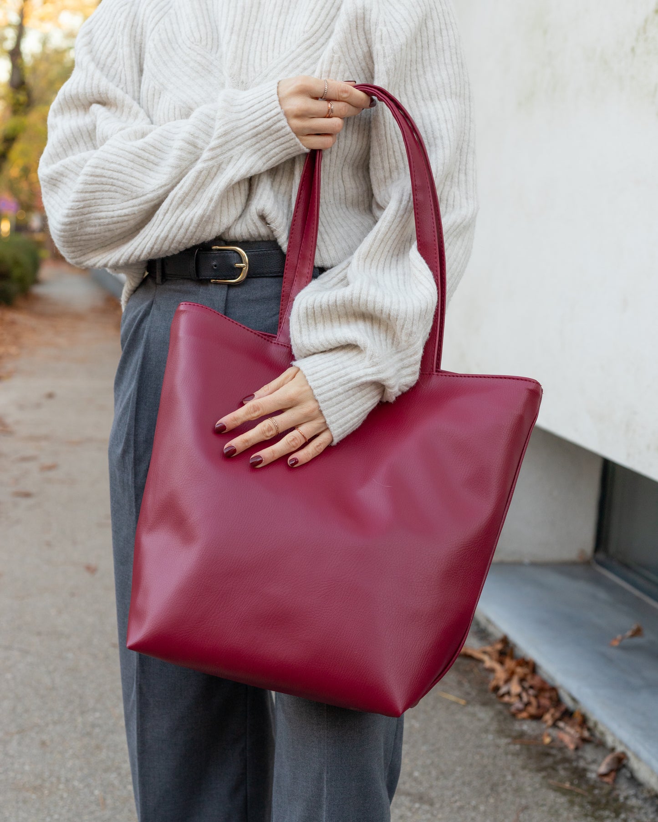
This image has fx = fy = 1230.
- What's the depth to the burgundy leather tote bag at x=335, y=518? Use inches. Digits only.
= 45.9
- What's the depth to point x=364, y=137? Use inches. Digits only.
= 53.0
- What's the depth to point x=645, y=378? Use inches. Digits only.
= 77.7
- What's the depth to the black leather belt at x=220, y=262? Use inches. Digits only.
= 52.9
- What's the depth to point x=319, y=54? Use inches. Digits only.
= 52.0
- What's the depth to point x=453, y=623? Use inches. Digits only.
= 46.1
